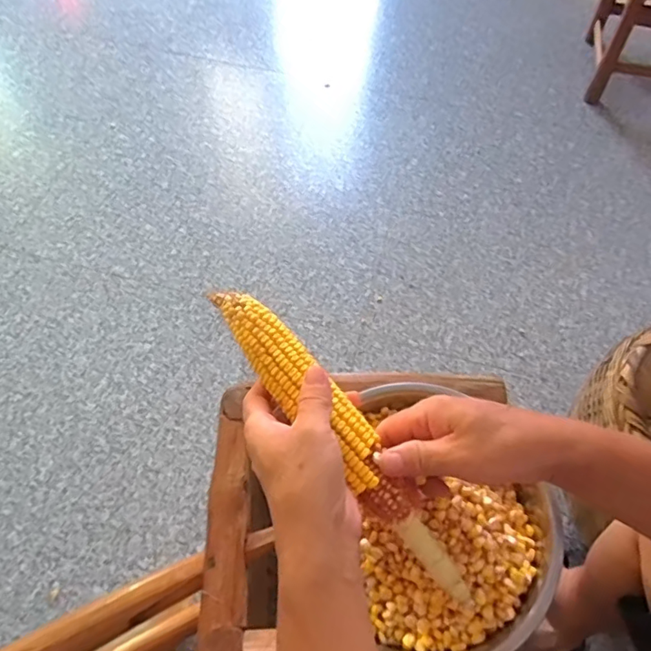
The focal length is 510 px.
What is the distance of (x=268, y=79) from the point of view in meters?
1.36

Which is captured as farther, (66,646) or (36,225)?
(36,225)

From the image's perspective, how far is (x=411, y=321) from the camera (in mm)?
1002

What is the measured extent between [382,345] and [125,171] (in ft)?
2.36

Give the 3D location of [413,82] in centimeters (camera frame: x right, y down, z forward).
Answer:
(23.7, -65.9, 137.4)

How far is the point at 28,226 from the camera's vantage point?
1.07 metres

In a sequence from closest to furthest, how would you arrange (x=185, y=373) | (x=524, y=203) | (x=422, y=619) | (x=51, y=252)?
(x=422, y=619)
(x=185, y=373)
(x=51, y=252)
(x=524, y=203)

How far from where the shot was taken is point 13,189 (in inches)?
43.88

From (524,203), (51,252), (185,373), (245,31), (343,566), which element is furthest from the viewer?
(245,31)

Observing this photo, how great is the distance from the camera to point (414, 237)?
110.9 centimetres

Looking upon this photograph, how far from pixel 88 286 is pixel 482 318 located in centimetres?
78.6

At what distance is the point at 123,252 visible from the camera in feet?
3.46

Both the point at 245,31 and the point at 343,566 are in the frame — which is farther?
the point at 245,31

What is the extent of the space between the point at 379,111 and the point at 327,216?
381mm

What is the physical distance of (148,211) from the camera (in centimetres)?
111.4

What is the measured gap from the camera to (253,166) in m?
1.20

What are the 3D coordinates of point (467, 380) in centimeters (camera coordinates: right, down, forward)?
(15.6, 6.0, 55.6)

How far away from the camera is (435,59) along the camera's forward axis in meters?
1.43

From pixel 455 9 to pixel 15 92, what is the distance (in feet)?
4.17

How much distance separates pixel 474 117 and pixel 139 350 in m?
1.01

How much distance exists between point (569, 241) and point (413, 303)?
1.298 feet

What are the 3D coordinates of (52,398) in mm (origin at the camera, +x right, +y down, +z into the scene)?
(-477, 127, 885)

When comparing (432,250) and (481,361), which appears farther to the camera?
(432,250)
